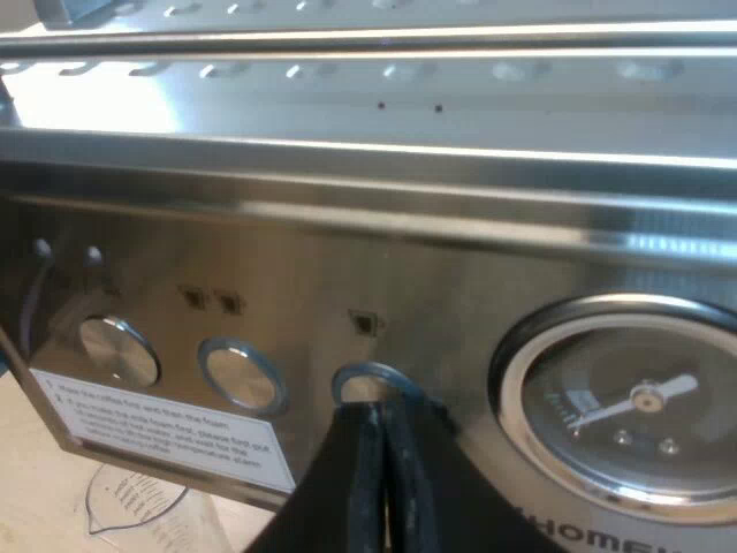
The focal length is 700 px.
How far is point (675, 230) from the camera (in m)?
0.084
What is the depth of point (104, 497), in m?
0.333
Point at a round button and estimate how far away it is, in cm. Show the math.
Position in the image: (119, 350)
Opposite edges: (87, 319), (152, 384)
Apparent size = √((152 - 87)² + (384 - 319)²) = 92 px
Physical size ≈ 1.9 cm
Depth = focal length · physical size / apparent size = 700 · 1.9 / 92 = 14.5 cm
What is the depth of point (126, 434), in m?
0.172
